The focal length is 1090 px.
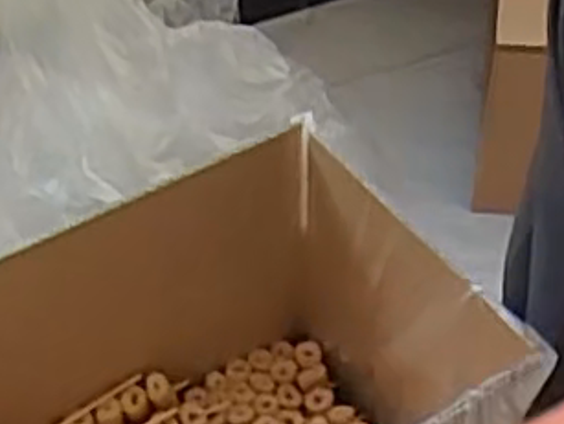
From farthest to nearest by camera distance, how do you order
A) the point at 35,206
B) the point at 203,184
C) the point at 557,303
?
the point at 35,206 → the point at 203,184 → the point at 557,303

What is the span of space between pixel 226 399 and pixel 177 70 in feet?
1.012

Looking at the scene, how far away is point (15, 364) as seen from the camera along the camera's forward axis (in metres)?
0.662

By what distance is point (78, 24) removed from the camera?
36.17 inches

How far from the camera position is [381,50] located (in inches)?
48.68

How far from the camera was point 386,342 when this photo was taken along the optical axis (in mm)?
685

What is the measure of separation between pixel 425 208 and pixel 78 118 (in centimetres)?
32.2

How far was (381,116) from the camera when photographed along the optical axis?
105.5 centimetres

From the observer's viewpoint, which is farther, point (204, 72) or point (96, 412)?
point (204, 72)

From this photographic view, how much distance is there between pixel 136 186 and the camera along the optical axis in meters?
0.909

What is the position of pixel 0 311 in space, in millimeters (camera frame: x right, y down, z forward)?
(-162, 57, 619)

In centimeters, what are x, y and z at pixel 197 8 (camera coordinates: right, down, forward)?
(-8.1, -19.2, 105.6)

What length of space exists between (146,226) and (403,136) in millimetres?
465

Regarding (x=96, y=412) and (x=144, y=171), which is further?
(x=144, y=171)

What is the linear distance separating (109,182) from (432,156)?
13.29 inches

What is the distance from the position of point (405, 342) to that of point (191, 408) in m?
0.154

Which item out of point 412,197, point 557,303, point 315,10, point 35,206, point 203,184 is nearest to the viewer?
point 557,303

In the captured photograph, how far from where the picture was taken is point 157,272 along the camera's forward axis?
0.687 m

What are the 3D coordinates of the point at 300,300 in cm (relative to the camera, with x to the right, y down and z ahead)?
(1.3, 6.1, 75.9)

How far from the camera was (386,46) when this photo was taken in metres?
1.243

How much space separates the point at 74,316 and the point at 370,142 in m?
0.425

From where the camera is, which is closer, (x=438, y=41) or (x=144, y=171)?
(x=144, y=171)

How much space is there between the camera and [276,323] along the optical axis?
776 millimetres
